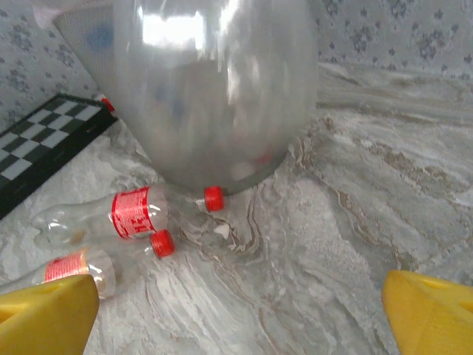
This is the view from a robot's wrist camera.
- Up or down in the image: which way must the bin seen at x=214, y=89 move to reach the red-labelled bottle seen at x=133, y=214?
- down
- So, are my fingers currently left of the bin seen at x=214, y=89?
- no
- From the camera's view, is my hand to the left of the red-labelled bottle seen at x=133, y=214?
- no
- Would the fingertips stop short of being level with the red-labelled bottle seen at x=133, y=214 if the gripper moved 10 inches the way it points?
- no
